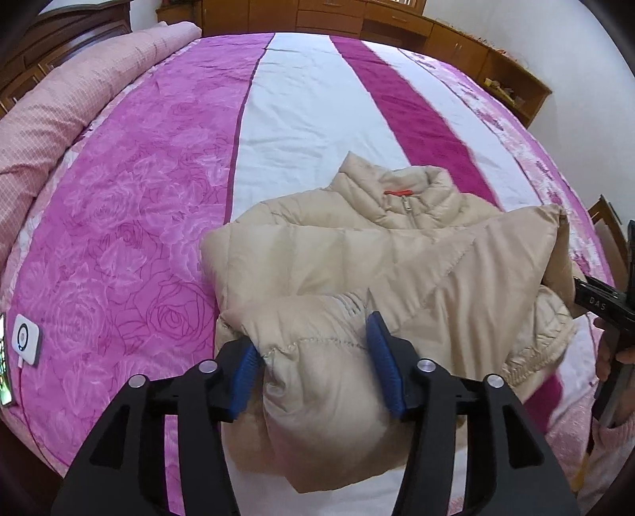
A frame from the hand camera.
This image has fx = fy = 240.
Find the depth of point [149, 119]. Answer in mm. roughly 367 millimetres
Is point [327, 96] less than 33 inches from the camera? yes
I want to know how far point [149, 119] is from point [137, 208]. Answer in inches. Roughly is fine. roughly 11 inches
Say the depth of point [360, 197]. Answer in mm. roughly 277 millimetres
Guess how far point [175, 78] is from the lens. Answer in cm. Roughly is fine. roughly 48 centimetres
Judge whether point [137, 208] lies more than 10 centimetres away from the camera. yes
